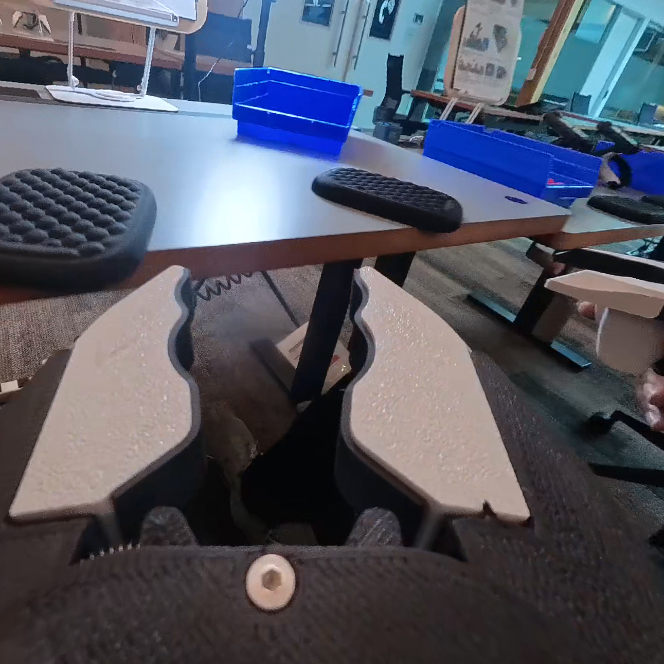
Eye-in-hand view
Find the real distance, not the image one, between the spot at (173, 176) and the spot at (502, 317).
184.8 centimeters

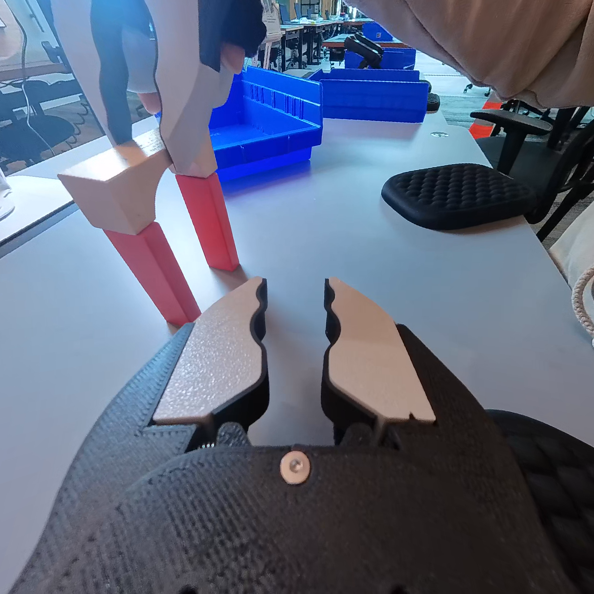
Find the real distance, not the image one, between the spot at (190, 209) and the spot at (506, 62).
32.1 centimeters

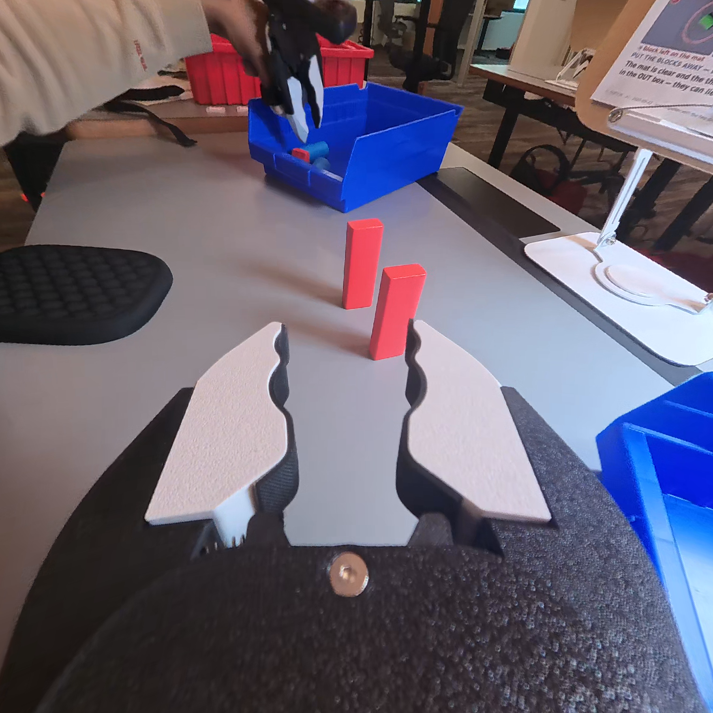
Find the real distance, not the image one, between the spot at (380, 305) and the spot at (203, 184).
42.1 centimeters

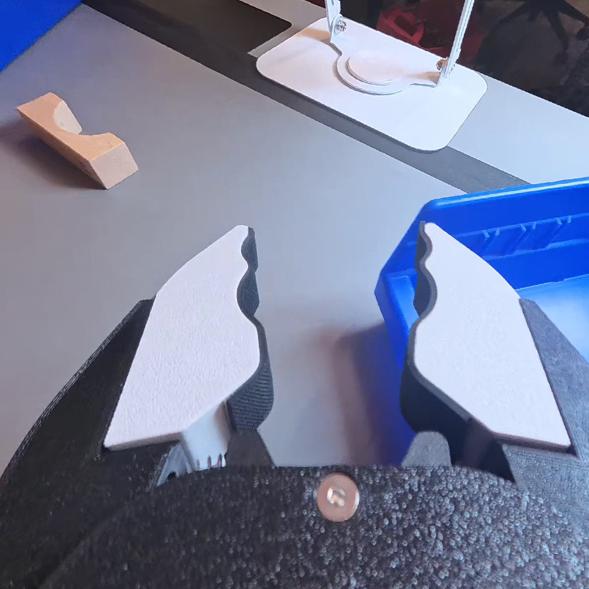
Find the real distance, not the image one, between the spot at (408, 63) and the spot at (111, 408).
43.2 centimeters

